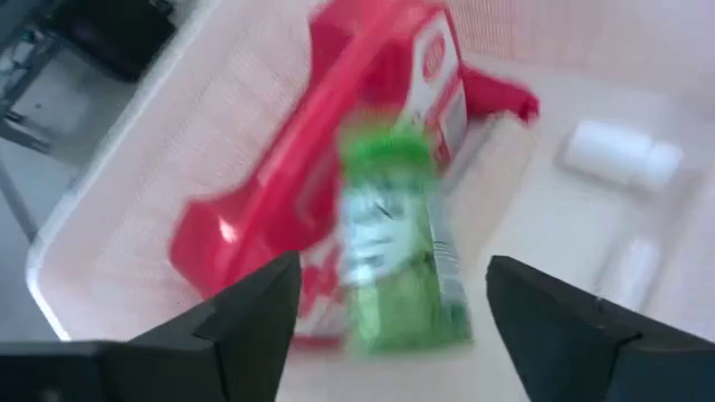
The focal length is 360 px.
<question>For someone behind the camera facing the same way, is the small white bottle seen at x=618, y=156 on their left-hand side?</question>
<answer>no</answer>
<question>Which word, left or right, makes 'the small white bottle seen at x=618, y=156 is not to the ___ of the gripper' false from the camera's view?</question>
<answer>right</answer>
